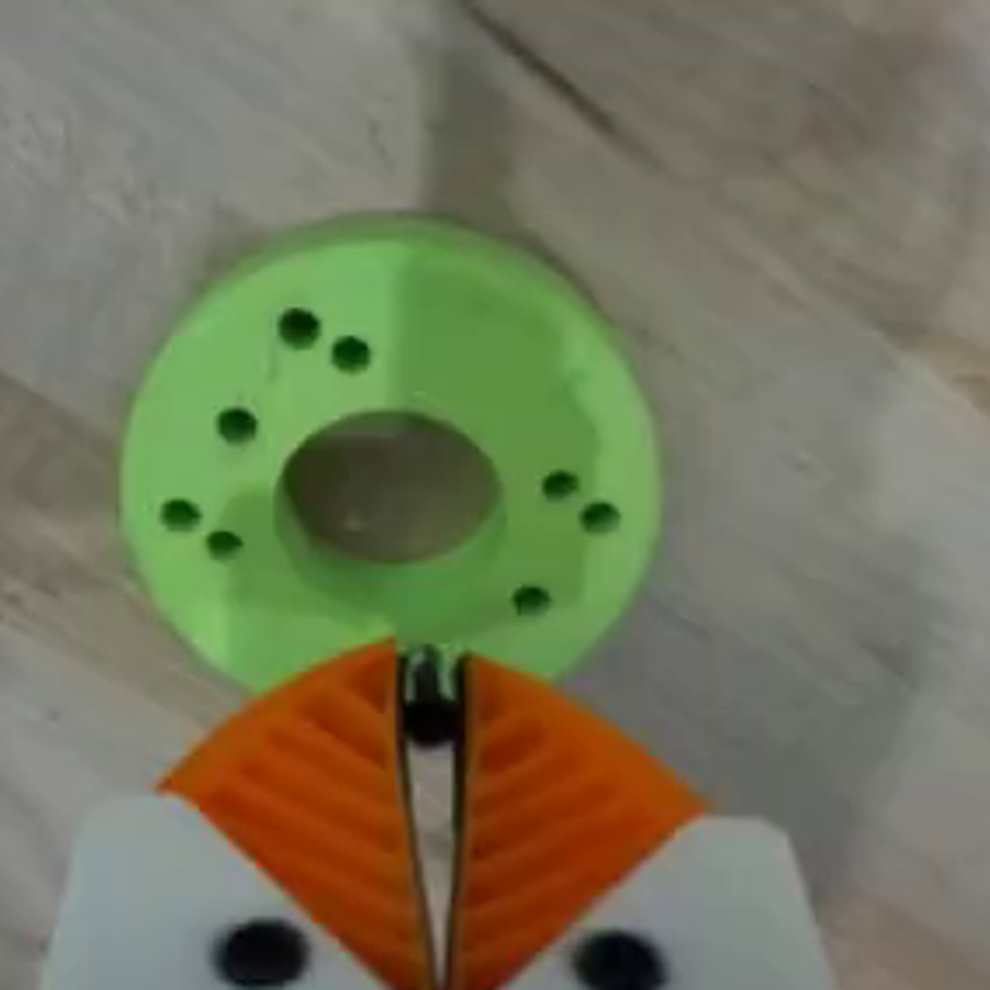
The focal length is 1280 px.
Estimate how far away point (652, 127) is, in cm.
19.4
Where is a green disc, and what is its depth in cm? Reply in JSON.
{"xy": [390, 316], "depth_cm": 19.1}
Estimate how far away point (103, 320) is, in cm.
21.2
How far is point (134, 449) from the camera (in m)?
0.204
